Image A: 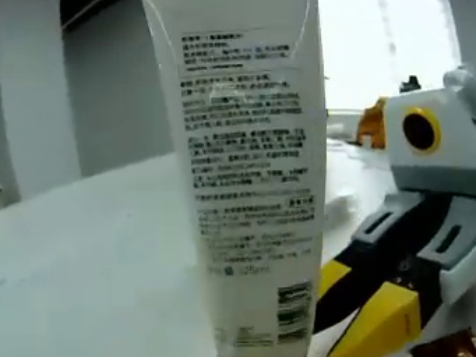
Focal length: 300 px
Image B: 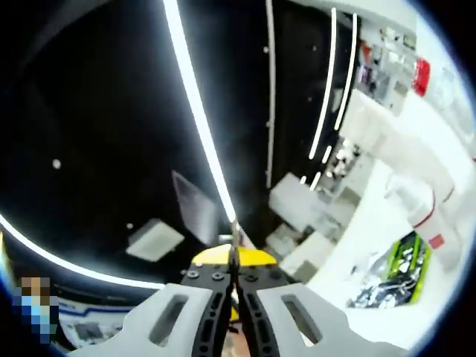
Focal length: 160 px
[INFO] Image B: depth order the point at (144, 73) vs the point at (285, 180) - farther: The point at (285, 180).
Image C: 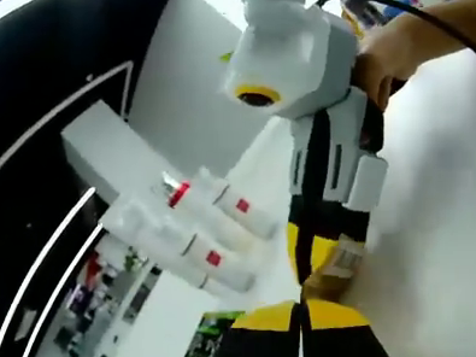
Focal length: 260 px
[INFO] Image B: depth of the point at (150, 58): 1.208 meters.
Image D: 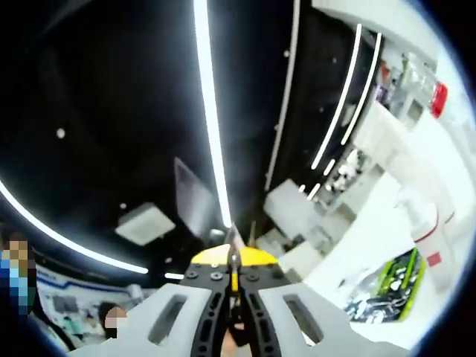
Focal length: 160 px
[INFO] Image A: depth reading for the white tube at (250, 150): 0.084 meters.
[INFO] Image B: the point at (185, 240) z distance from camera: 3.339 meters.
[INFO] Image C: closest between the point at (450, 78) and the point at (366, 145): The point at (366, 145).
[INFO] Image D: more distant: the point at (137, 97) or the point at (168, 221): The point at (168, 221).
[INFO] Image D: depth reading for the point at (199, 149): 2.508 meters.
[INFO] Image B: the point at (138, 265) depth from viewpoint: 2.728 meters.
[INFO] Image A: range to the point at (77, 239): 0.369 meters.
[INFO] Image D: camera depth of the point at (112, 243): 2.443 meters.
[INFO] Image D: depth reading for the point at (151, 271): 3.907 meters.
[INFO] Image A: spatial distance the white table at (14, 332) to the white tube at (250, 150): 0.238 meters.
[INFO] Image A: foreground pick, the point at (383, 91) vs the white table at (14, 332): The white table at (14, 332).
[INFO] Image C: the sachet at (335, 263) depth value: 0.141 meters.
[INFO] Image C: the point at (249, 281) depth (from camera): 0.275 meters.
